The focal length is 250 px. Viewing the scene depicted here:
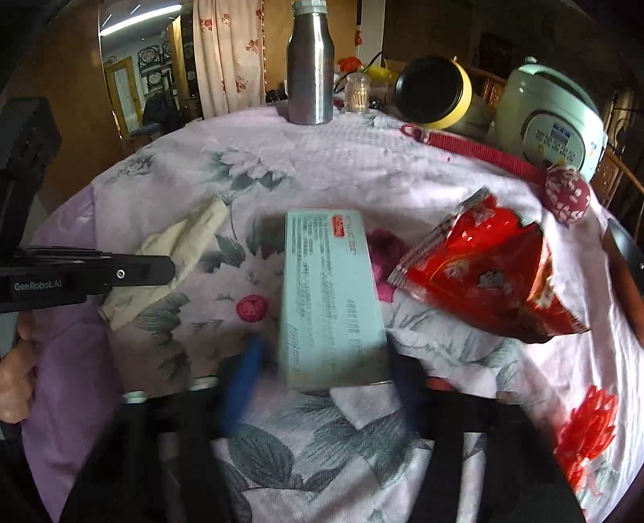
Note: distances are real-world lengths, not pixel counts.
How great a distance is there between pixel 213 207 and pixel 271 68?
1.992 m

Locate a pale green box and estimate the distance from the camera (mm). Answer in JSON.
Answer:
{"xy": [330, 298], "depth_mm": 115}

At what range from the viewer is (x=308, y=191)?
20.5 cm

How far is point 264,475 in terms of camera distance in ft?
0.268

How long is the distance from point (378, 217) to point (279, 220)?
0.075 metres

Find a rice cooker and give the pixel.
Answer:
[552, 117]

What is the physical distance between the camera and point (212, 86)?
1.194 meters

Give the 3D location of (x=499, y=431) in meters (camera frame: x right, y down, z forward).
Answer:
(0.051, 0.046, 0.048)

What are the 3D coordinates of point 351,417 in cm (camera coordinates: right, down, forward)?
(1.3, 6.7, 10.2)

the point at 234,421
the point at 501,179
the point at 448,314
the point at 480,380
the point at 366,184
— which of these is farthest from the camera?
the point at 501,179

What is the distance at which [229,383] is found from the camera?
77mm

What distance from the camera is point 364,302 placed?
11.5 centimetres

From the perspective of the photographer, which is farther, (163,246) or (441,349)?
(163,246)

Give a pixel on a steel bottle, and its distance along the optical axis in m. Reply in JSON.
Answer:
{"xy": [310, 64], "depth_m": 0.258}

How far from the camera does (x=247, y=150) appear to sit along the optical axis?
25.4 cm

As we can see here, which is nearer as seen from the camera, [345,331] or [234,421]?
[234,421]

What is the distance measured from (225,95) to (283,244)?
1.810m

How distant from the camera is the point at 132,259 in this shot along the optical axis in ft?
0.360

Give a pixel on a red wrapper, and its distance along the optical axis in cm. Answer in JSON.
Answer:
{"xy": [483, 270], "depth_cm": 12.1}

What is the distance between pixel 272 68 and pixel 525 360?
215.3 centimetres

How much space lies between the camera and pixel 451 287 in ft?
0.432
